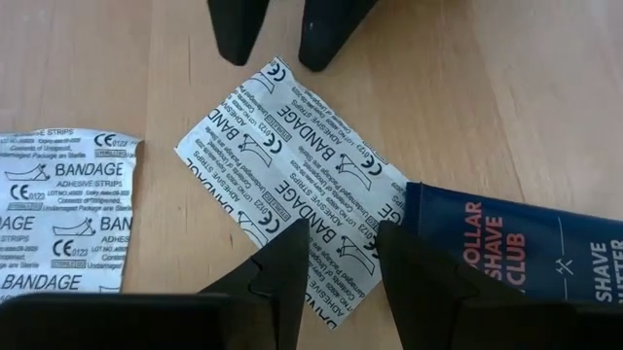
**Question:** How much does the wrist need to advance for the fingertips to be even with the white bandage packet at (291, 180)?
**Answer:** 7 millimeters

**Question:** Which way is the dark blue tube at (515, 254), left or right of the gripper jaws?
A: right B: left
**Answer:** A

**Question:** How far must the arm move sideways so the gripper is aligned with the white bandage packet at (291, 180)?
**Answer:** left by 18 millimeters

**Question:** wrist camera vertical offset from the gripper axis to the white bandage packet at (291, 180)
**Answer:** up by 17 millimeters

